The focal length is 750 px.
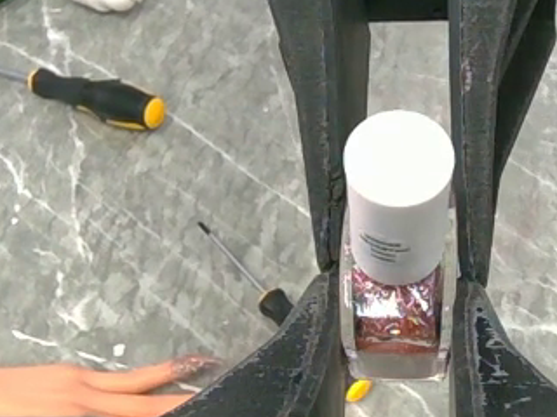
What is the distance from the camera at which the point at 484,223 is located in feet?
0.455

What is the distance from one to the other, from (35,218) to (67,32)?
0.587 ft

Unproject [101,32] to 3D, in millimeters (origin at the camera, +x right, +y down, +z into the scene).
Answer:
(-132, -137, 624)

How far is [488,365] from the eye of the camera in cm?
9.3

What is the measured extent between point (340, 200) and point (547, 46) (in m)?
0.072

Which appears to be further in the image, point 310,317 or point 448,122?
point 448,122

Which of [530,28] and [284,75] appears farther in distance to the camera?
[284,75]

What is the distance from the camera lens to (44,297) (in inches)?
19.00

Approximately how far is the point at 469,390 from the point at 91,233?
0.442m

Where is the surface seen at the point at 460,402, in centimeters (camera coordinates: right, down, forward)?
(2.1, 2.3, 8.6)

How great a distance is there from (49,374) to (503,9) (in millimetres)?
353

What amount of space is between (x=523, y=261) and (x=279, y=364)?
397 mm

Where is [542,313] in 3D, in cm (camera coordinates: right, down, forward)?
(16.1, 6.5, 44.0)

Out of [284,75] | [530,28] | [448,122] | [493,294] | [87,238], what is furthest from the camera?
[284,75]

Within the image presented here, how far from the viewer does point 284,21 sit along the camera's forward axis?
0.143 meters

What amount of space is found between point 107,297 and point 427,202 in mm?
400

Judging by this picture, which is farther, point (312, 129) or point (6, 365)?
point (6, 365)

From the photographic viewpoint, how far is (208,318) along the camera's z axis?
462 millimetres

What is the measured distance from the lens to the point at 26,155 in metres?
0.552

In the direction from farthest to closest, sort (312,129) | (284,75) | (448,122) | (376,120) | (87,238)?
(284,75)
(448,122)
(87,238)
(312,129)
(376,120)

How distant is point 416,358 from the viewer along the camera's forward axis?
0.121m

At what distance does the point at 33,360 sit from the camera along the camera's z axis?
0.458m

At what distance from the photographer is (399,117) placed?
0.345 ft
